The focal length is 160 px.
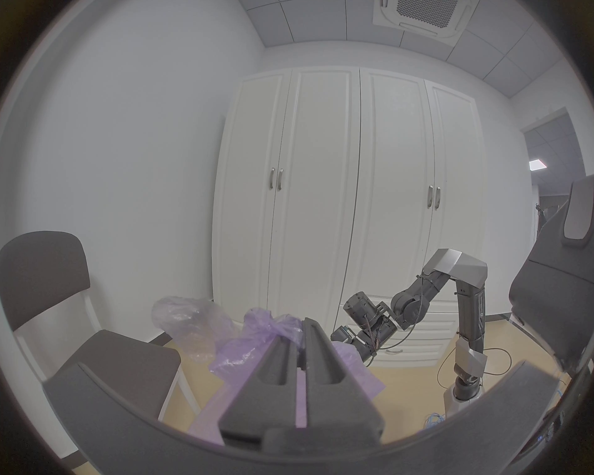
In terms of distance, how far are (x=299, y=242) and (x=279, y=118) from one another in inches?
26.73

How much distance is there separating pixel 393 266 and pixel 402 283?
4.34 inches

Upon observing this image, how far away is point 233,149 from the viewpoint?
2.711ft

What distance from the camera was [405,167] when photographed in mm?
647

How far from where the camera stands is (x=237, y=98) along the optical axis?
2.577 ft

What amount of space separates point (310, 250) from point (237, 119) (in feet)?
2.88

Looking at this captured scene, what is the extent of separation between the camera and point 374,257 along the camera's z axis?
729 millimetres

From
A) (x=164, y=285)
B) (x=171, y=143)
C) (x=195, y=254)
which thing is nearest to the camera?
(x=171, y=143)

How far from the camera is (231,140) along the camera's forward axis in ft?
2.70

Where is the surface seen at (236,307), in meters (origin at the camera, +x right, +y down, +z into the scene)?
(-0.382, 0.441, 0.938)

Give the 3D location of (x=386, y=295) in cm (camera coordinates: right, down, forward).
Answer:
(45.9, 29.7, 73.4)

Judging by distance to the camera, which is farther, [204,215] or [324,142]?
[204,215]

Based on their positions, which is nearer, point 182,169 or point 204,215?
point 182,169

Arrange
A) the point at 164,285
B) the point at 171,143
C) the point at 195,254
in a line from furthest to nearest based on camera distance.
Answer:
the point at 195,254 > the point at 164,285 > the point at 171,143

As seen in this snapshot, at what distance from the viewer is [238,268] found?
2.949 feet

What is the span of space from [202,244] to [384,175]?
1252 millimetres

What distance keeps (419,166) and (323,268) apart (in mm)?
706

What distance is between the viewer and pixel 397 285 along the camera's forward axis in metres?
0.72

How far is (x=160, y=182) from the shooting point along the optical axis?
27.23 inches

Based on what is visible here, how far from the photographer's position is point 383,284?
0.73 m

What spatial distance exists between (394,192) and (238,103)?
3.408 feet

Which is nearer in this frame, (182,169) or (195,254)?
(182,169)

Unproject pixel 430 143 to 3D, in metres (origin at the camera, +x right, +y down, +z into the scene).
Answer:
(0.677, -0.479, 0.597)
